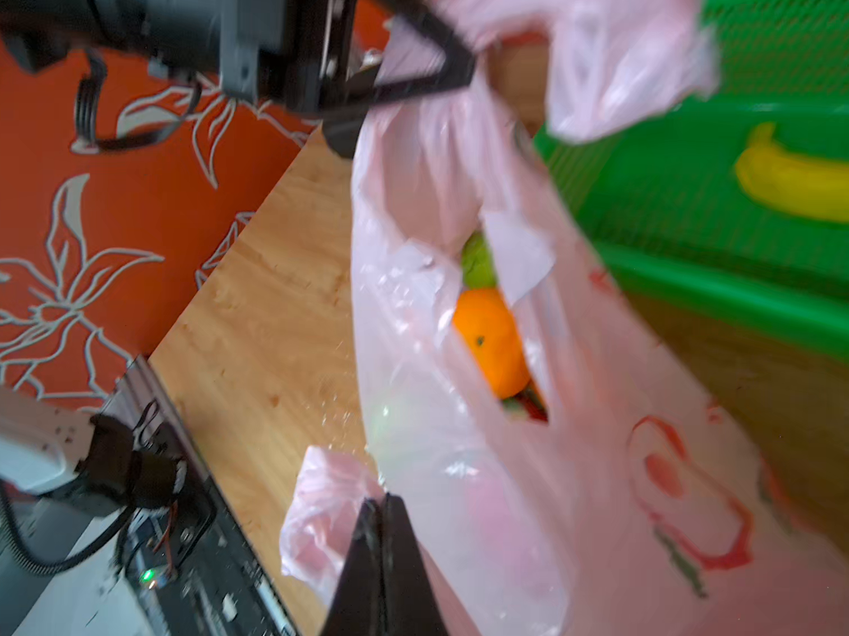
Say whether the arm needs to shift left or right to align with the fruit near 804,185. Answer: Right
From the tips of the fingers, how far forward along the approach axis is the fruit near 804,185? Answer: About 232mm
